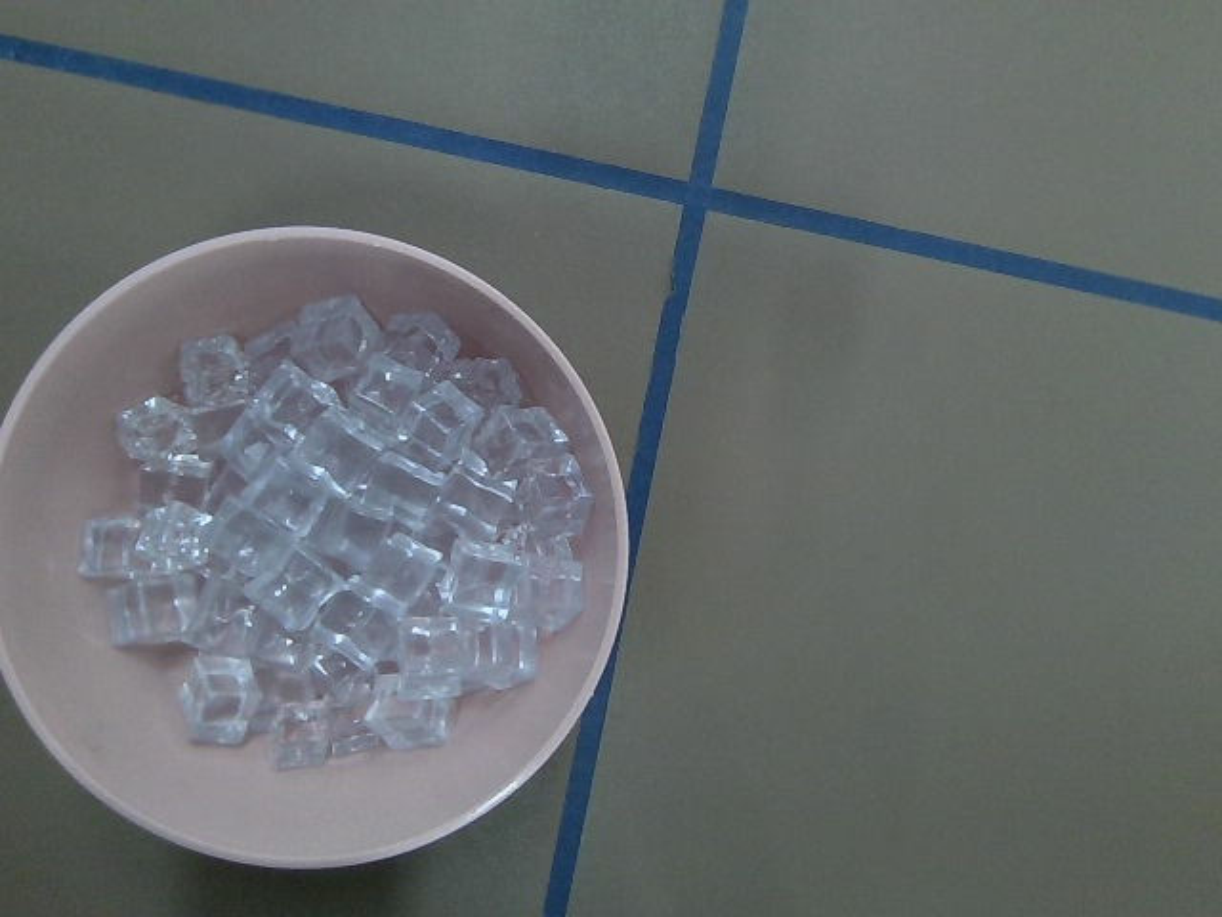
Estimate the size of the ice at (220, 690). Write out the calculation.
Physical size ~ 3.0 cm
Edges: (216, 741), (223, 658)
Size in the image = sqrt((223 - 216)**2 + (741 - 658)**2) = 83 px
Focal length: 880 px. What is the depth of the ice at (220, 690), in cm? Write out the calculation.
Depth = focal length * physical size / size in the image = 880 * 3.0 / 83 = 31.8 cm
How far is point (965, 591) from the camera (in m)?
0.390
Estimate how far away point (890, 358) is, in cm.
38.7
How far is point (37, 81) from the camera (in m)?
0.365
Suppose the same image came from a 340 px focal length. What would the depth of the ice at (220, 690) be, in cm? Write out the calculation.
Depth = focal length * physical size / size in the image = 340 * 3.0 / 83 = 12.3 cm
